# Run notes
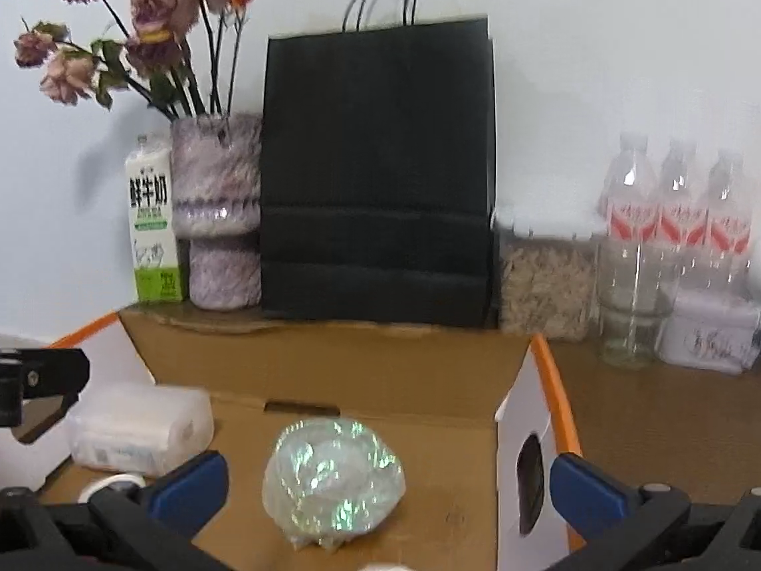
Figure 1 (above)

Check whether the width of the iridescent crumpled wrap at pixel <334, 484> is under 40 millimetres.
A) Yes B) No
B
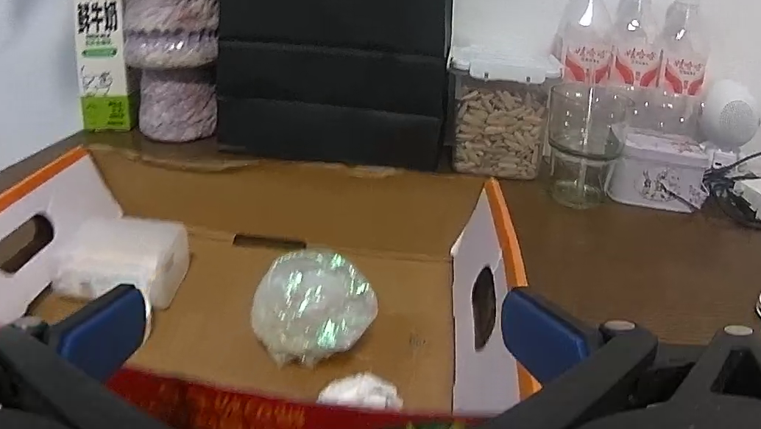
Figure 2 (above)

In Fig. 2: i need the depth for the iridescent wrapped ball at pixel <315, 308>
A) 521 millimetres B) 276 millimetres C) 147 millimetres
B
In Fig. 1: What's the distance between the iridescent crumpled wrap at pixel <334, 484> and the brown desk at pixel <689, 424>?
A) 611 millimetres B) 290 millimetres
B
